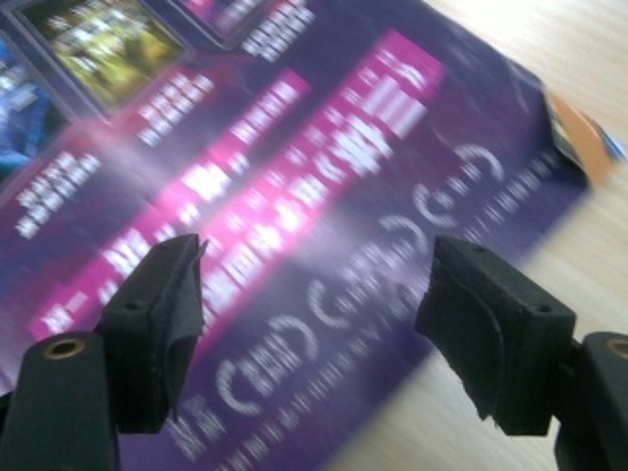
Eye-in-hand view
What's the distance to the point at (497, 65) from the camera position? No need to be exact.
160 millimeters.

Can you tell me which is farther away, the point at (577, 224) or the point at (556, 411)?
The point at (577, 224).

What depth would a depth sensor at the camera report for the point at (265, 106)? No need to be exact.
143 millimeters.

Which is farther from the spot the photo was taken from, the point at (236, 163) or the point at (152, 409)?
The point at (236, 163).

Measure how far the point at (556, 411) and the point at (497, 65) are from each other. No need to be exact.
130 millimeters.

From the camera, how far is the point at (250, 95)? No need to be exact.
144 millimeters.

